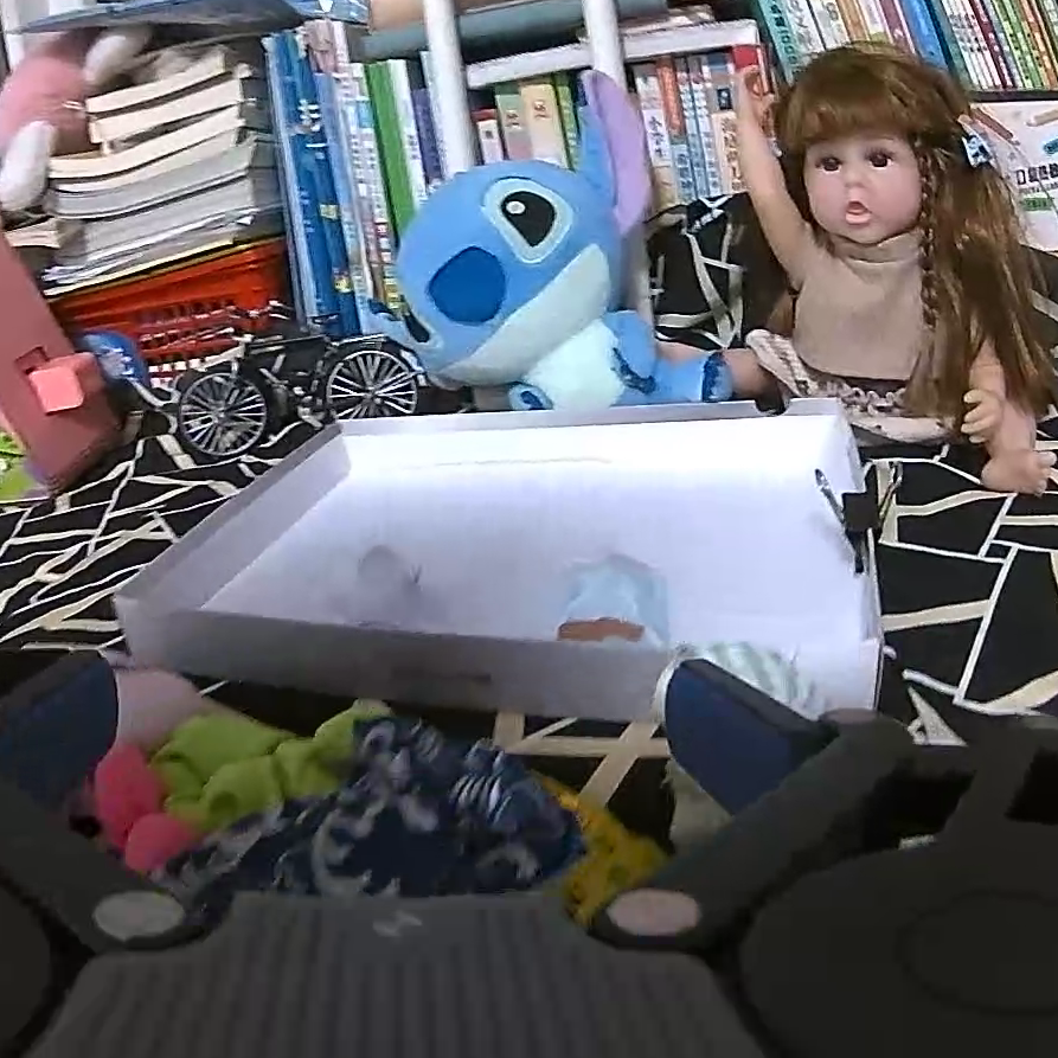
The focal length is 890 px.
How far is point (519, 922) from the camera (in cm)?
6.0
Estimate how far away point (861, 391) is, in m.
0.450
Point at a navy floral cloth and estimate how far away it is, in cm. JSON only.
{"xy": [433, 813], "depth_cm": 18.2}
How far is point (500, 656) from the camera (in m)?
0.293
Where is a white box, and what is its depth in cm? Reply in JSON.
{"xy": [709, 492], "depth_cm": 42.5}
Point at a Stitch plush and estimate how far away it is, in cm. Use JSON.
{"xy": [512, 262], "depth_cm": 47.6}
